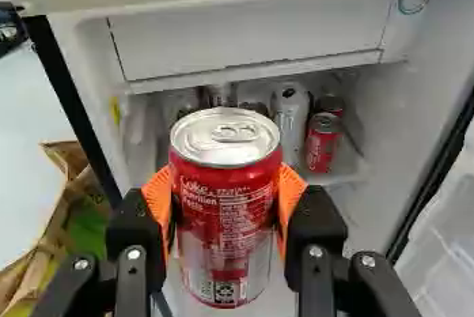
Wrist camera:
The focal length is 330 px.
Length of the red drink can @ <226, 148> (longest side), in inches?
4.4 inches.
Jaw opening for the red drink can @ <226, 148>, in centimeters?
4.3 centimeters.
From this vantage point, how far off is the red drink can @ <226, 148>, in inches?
5.9 inches.
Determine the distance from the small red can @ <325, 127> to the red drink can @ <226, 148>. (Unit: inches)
17.0 inches.
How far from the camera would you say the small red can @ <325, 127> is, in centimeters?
54.8 centimeters.
